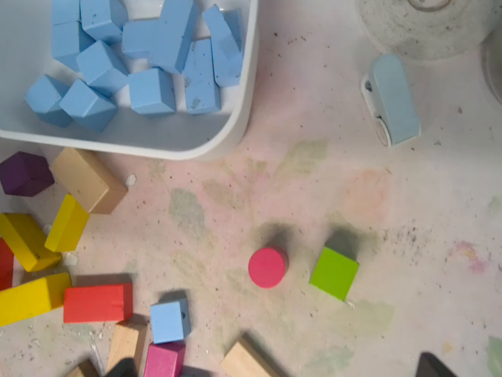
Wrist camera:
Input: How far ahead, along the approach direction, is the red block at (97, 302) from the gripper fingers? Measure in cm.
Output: 15.2 centimeters
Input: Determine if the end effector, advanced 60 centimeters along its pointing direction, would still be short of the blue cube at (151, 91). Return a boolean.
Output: false
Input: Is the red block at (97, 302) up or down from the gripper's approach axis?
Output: down
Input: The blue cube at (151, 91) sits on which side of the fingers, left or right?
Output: left
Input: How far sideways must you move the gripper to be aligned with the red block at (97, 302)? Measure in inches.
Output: 6.2 inches to the left
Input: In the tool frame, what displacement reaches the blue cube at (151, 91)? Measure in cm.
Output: 10.8 centimeters to the left, 2.8 centimeters up and 23.0 centimeters forward
